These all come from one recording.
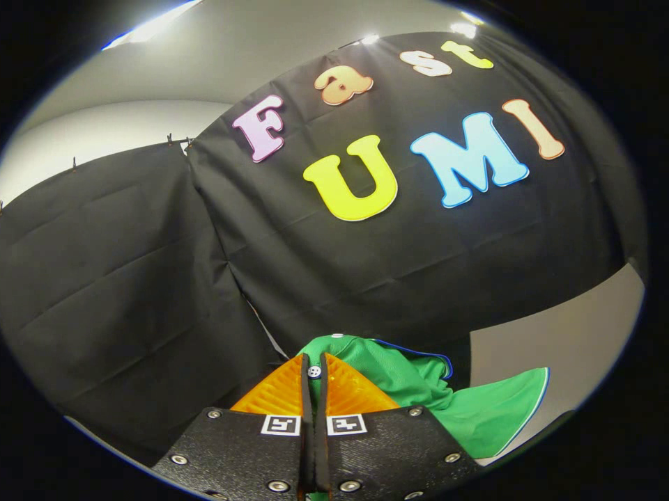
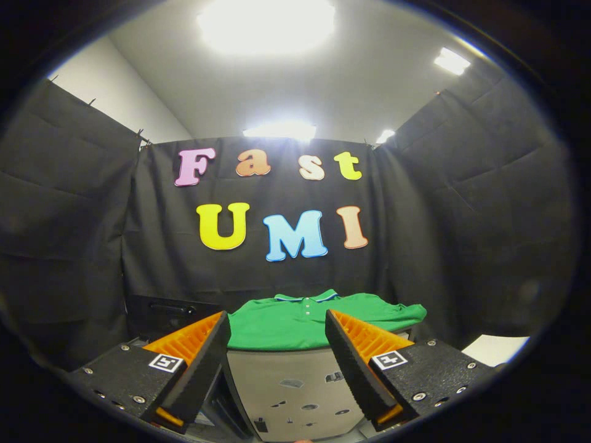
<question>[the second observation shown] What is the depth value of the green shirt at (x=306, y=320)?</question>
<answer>Around 0.384 meters</answer>
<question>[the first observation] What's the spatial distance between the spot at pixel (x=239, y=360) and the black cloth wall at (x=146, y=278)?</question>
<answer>Around 0.527 meters</answer>
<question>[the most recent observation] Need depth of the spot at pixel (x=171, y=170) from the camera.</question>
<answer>Around 1.145 meters</answer>
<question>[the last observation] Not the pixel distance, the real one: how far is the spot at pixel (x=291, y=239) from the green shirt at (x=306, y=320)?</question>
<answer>Around 0.798 meters</answer>
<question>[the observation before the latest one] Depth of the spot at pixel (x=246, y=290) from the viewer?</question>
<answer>Around 0.905 meters</answer>
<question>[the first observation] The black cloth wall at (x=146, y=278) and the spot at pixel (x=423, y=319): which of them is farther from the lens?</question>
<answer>The spot at pixel (x=423, y=319)</answer>
